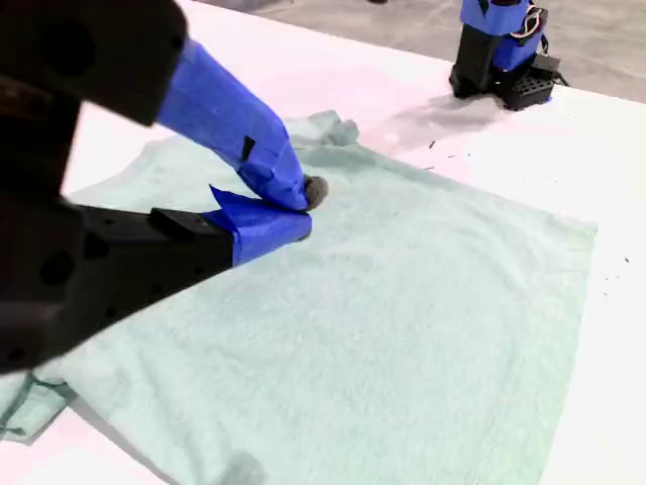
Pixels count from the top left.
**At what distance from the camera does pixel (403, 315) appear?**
The depth is 6.6 in.

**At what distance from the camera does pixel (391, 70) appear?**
The depth is 12.4 in.

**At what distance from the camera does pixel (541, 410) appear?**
The depth is 5.5 in.

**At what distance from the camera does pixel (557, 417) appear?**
The depth is 5.4 in.

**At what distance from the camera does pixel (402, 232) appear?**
The depth is 7.8 in.

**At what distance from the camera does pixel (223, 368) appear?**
The depth is 6.1 in.

